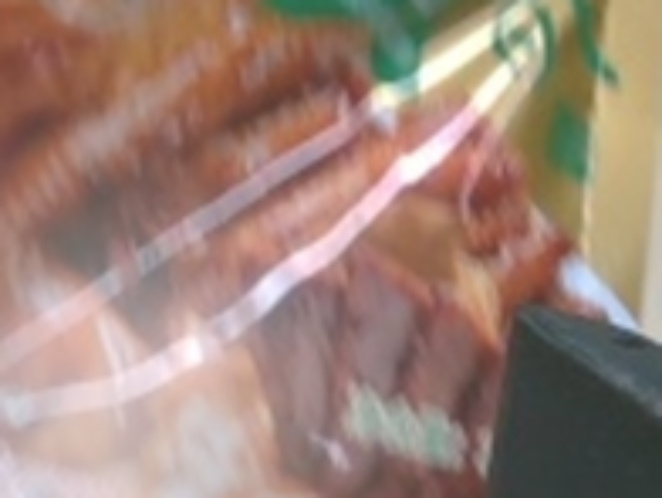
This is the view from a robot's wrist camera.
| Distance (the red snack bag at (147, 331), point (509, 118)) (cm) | 7.9 |
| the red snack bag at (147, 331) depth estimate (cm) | 16.6 |
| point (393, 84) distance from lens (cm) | 19.5 |
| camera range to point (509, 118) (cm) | 20.2 |
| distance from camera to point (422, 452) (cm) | 17.8 |
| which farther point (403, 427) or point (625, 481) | point (403, 427) |
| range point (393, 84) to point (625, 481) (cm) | 11.7 |
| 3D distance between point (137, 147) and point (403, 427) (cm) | 6.3 |
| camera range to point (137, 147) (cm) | 17.2 |
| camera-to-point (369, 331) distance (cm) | 17.9 |
